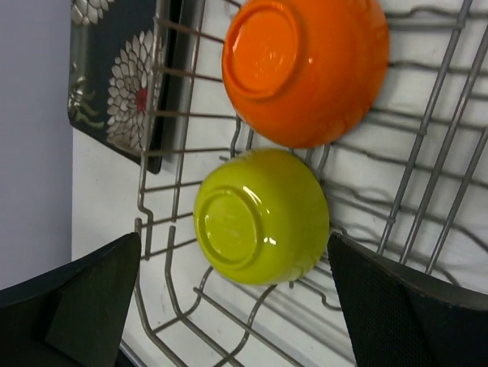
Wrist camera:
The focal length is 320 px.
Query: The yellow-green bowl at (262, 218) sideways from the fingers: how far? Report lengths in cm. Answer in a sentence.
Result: The lateral move that lines the hand up with the yellow-green bowl at (262, 218) is 1.9 centimeters right.
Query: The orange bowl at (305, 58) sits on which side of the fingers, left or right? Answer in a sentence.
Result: In the photo, the orange bowl at (305, 58) is found to the right of the gripper.
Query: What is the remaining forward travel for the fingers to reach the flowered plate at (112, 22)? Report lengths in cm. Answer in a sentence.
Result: Depth-wise, along the approach, the flowered plate at (112, 22) lies in front of the fingers by 29.6 centimeters.
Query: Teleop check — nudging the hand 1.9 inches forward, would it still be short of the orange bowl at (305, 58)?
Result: yes
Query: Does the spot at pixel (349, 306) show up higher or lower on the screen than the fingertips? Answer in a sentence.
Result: The spot at pixel (349, 306) is lower in the frame.
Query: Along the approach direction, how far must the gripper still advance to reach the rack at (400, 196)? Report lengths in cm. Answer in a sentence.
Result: Along the gripper's pointing direction, the rack at (400, 196) lies ahead of the fingertips by 4.7 centimeters.
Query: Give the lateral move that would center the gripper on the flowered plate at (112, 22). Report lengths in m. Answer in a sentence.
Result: Measured sideways from the fingers, the position of the flowered plate at (112, 22) is 0.139 meters left.
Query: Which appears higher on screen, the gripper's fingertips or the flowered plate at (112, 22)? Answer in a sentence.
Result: In the 2D image, the flowered plate at (112, 22) appears higher than the gripper's fingertips.
